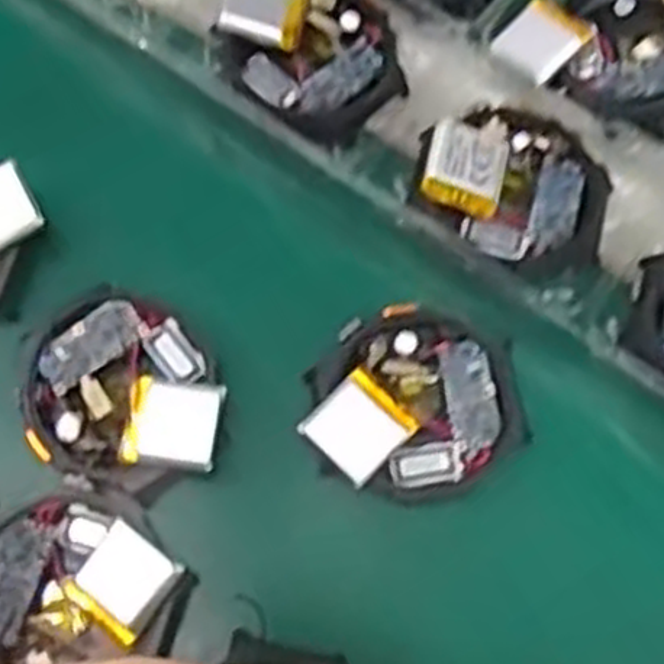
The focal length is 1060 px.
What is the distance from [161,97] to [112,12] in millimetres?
33

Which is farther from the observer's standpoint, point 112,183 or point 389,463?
point 112,183

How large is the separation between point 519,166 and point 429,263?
0.040m

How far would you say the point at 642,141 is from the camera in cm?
30.3

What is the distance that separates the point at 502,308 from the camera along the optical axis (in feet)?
0.931

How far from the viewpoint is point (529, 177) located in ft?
0.968

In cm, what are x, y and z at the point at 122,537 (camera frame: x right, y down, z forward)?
(-5.0, 4.8, 25.6)

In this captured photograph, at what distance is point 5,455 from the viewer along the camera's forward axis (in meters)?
0.277

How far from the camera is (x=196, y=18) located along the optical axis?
1.004 feet

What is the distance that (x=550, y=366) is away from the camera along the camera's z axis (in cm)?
28.1

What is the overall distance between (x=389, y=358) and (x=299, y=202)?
0.052m

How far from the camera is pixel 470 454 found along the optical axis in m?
0.272

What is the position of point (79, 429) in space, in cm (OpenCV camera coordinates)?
(-6.4, 2.5, 27.1)

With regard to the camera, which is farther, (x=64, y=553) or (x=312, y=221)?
(x=312, y=221)

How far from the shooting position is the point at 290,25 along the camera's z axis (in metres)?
0.295

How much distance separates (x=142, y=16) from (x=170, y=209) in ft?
0.200

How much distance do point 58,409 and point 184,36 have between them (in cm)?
11.5

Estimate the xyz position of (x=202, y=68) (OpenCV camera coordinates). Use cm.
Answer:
(-3.7, -7.6, 30.1)

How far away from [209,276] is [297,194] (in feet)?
0.110

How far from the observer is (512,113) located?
0.296m

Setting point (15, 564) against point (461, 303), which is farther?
point (461, 303)
